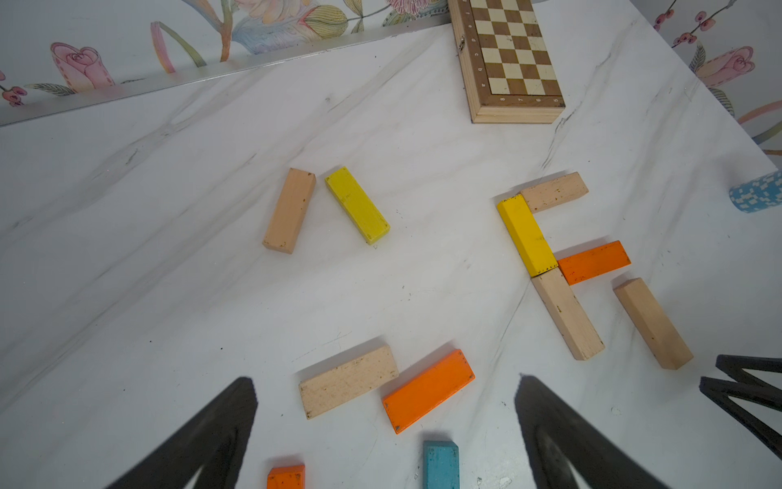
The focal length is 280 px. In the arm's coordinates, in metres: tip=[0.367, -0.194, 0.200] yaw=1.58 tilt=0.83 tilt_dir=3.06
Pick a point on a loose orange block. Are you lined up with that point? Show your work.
Loose orange block: at (428, 389)
Where the gripper would land if it went straight down: (369, 364)
Gap right in the picture ≈ 0.056 m
Gap up in the picture ≈ -0.022 m
Picture right, in the arm's axes = (cos(yaw), sin(yaw)) = (cos(1.58), sin(1.58)) = (-0.009, 1.000)
Picture up, in the arm's axes = (-sin(yaw), cos(yaw)) = (-1.000, -0.009)
Move = gap right * picture right + gap up * picture up = 0.056 * (-0.009, 1.000) + (-0.022) * (-1.000, -0.009) = (0.021, 0.056) m
Target = tip + move = (0.367, -0.194) + (0.021, 0.056) = (0.388, -0.138) m
Length of the move = sqrt(0.021^2 + 0.056^2) = 0.060 m
Lined up (within 0.02 m)? 0.060 >= 0.02, so no
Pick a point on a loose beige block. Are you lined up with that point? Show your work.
Loose beige block: at (349, 381)
Where the gripper would land if it went straight down: (369, 364)
Gap right in the picture ≈ -0.018 m
Gap up in the picture ≈ -0.014 m
Picture right, in the arm's axes = (cos(yaw), sin(yaw)) = (cos(1.58), sin(1.58)) = (-0.009, 1.000)
Picture up, in the arm's axes = (-sin(yaw), cos(yaw)) = (-1.000, -0.009)
Move = gap right * picture right + gap up * picture up = -0.018 * (-0.009, 1.000) + (-0.014) * (-1.000, -0.009) = (0.014, -0.018) m
Target = tip + move = (0.367, -0.194) + (0.014, -0.018) = (0.381, -0.212) m
Length of the move = sqrt(0.014^2 + (-0.018)^2) = 0.023 m
Lined up (within 0.02 m)? 0.023 >= 0.02, so no
